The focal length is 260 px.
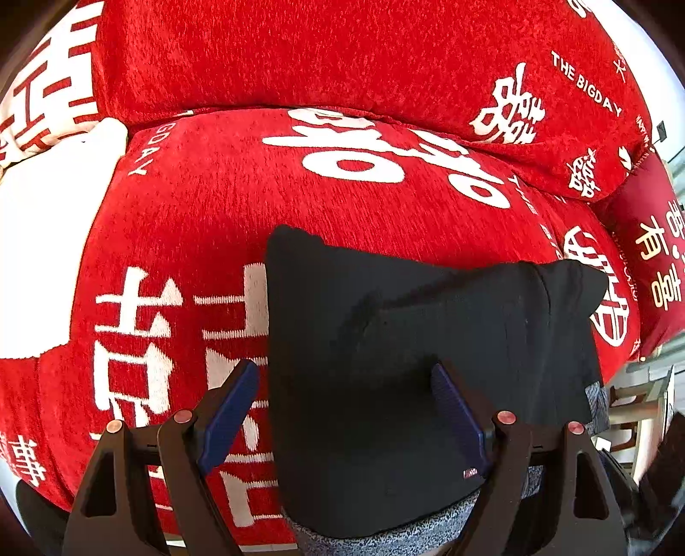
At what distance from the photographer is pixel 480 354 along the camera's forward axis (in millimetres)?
129

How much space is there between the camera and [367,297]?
5.08 inches

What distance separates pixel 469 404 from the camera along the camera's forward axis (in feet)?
0.25

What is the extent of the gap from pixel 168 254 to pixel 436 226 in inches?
10.23

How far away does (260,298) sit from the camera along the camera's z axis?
186 millimetres

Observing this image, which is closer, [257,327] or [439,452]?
[439,452]

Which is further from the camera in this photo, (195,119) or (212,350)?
(195,119)

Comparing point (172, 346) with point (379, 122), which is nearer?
point (172, 346)

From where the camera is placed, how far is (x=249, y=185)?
0.764 ft

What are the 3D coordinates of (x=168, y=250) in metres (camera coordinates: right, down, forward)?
(-0.146, -0.034, 0.183)

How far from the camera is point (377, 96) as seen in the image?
30.8 centimetres

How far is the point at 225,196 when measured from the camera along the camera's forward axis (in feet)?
0.72

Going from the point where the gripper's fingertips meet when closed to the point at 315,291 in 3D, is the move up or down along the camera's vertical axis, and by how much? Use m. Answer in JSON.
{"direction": "up", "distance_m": 0.035}

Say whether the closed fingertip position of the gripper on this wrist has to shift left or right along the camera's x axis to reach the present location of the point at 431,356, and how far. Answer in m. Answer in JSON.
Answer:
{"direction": "right", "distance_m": 0.043}

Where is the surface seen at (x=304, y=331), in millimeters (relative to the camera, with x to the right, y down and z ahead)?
(-19, 19, 123)

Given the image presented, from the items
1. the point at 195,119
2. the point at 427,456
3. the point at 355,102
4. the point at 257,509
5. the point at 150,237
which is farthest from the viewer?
the point at 355,102

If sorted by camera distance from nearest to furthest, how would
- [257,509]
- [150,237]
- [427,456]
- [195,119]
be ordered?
[427,456]
[257,509]
[150,237]
[195,119]

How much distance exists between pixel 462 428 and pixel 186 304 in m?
0.19

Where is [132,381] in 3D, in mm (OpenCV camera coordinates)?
(-152, 65, 136)

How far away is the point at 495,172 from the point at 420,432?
0.47 metres

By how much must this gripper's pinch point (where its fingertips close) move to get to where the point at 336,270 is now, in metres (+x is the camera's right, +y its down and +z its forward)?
(-0.004, -0.045, 0.002)

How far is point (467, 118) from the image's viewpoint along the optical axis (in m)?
0.34

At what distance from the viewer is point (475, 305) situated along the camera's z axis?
0.14 metres

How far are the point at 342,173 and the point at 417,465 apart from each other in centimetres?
27.1

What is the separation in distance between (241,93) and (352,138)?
0.581 ft

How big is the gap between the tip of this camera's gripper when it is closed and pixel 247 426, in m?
0.09

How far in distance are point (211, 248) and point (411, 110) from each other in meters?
0.36
